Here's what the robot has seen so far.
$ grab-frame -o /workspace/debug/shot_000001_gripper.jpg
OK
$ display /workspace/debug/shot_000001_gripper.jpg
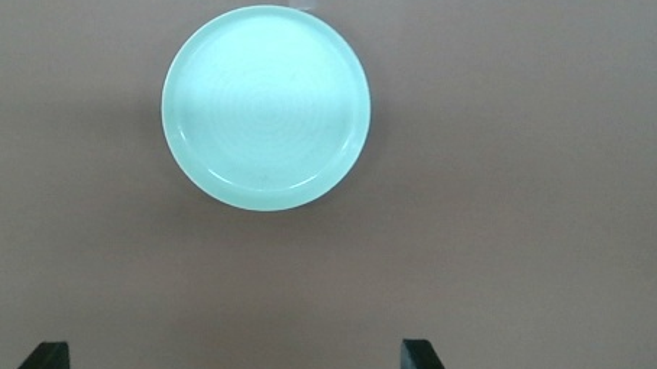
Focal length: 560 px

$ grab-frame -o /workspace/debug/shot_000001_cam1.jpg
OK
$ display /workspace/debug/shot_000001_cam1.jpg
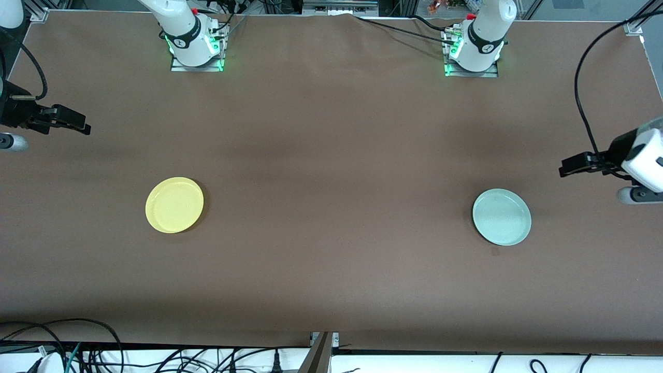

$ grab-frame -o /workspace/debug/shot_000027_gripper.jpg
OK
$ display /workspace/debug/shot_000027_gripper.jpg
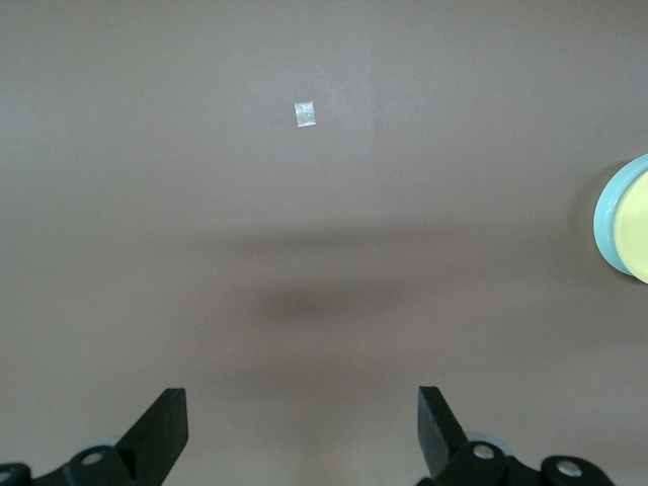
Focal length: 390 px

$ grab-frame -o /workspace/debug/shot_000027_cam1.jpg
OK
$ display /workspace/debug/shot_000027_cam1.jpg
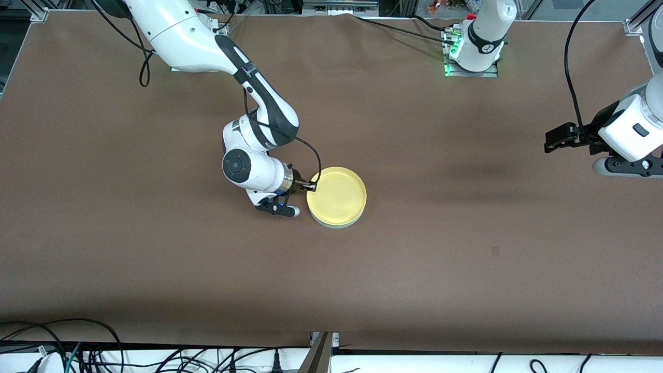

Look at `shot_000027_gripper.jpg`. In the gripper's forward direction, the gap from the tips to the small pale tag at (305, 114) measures 37.5 cm.
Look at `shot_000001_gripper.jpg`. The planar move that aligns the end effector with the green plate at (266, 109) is 0.6 cm right and 6.0 cm up.
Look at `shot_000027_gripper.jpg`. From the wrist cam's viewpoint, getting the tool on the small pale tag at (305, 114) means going up.
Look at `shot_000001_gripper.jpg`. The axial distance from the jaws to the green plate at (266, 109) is 35.4 cm.
